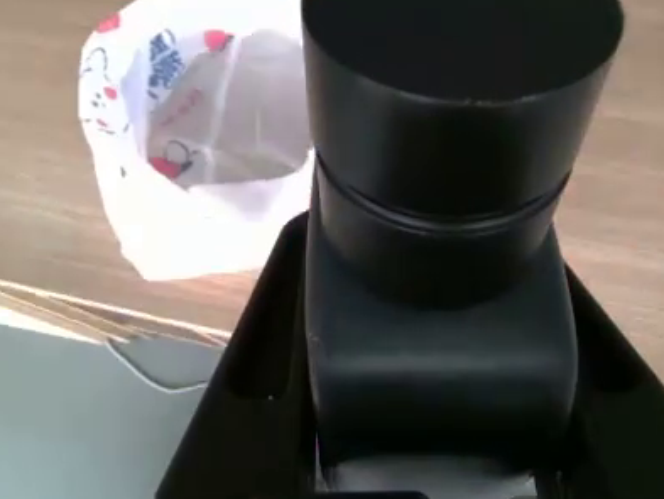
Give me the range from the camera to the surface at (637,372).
Around 8.4 cm.
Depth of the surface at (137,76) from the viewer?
46.7 cm from the camera.
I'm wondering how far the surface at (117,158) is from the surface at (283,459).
It comes to 40.3 cm.
